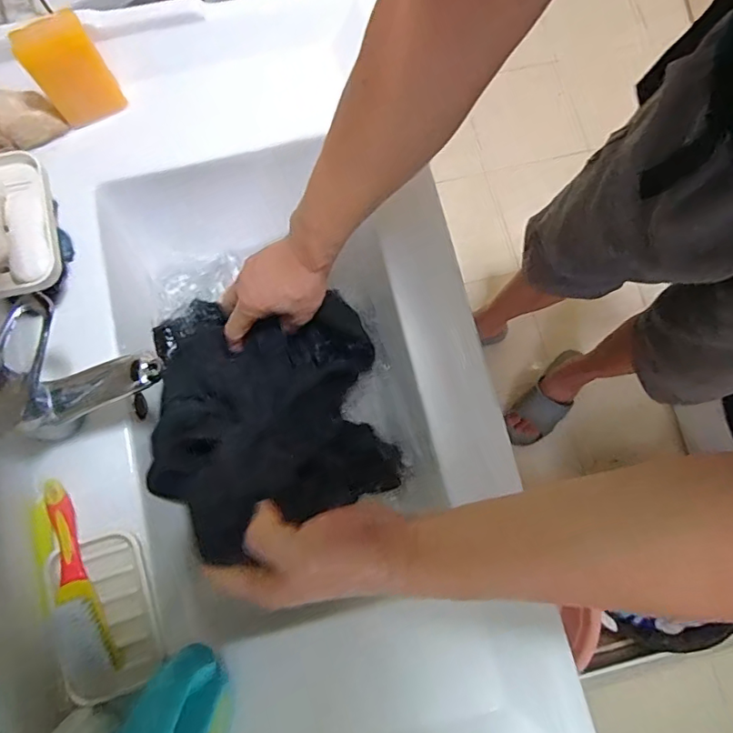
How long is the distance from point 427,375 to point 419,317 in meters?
0.07

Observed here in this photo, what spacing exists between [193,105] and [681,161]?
52.7 centimetres

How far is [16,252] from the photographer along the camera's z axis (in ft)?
1.49

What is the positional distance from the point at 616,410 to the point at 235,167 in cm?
108.9

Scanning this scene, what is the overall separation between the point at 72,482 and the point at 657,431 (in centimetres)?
126.9

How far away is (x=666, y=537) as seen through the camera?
10.89 inches

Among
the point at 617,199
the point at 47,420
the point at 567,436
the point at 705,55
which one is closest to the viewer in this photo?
the point at 47,420

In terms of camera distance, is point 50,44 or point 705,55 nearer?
point 50,44

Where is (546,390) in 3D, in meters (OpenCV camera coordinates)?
(0.433, 0.058, 1.269)

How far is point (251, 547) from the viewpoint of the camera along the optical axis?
0.31m

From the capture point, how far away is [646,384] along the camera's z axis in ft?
3.35

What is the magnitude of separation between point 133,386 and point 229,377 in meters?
0.14

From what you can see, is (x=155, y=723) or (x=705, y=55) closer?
(x=155, y=723)

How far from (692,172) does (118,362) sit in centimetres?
58.6

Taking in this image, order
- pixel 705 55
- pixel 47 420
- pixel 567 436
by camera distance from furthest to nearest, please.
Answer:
pixel 567 436
pixel 705 55
pixel 47 420

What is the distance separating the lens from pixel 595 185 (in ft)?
2.42

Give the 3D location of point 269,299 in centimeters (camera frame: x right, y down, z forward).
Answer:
(-9.9, -6.8, 52.2)

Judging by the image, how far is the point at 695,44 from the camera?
1.773 feet

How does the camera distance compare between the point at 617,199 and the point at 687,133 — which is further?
the point at 617,199

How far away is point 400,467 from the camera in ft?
1.83

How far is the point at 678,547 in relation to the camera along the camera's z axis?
271mm

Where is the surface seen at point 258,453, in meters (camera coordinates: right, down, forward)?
(-0.109, 0.087, 0.517)

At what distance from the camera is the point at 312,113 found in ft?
1.98
